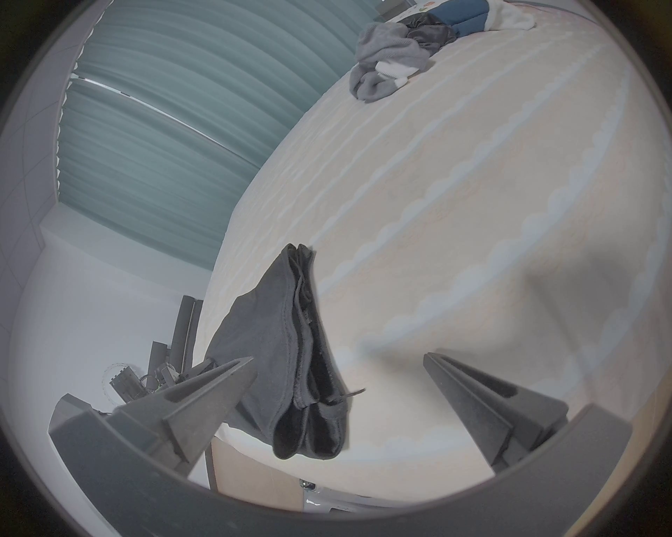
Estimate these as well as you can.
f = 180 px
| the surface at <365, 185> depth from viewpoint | 20.2 cm. |
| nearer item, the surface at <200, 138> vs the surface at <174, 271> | The surface at <200, 138>. |
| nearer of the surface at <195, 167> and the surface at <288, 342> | The surface at <288, 342>. |
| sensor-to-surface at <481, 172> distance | 10.6 cm. |
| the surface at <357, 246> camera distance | 17.7 cm. |
